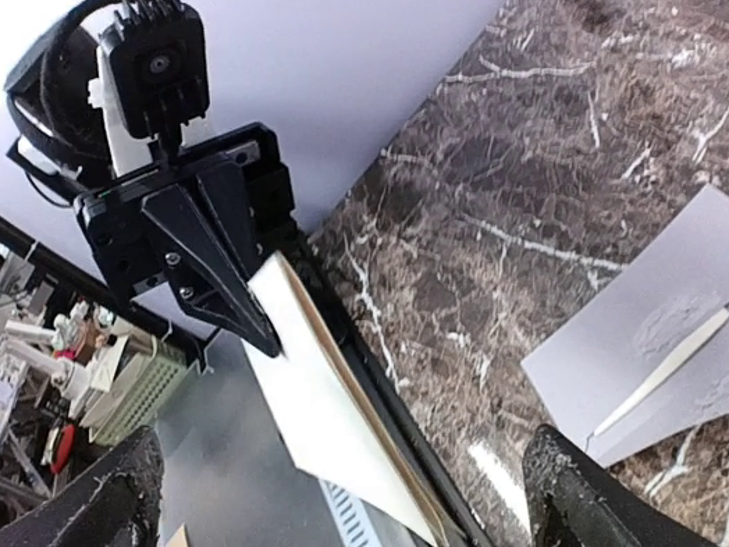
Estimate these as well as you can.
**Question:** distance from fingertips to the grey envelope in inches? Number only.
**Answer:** 13.1

